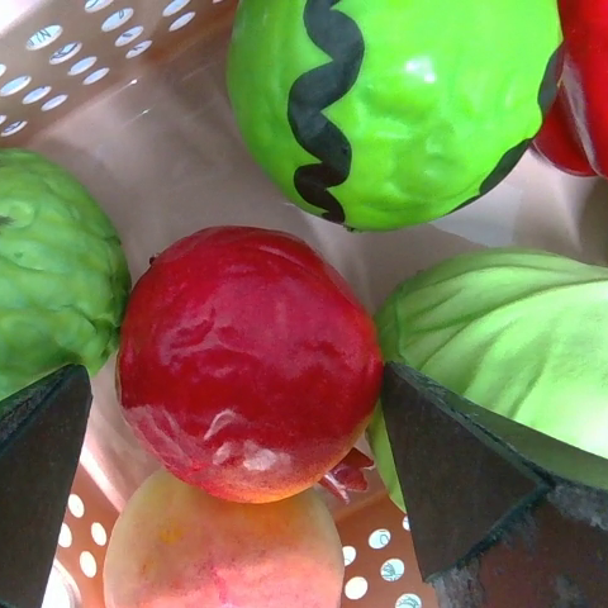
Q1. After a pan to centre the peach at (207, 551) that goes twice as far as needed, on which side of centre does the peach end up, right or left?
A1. Right

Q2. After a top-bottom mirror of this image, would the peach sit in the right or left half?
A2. Left

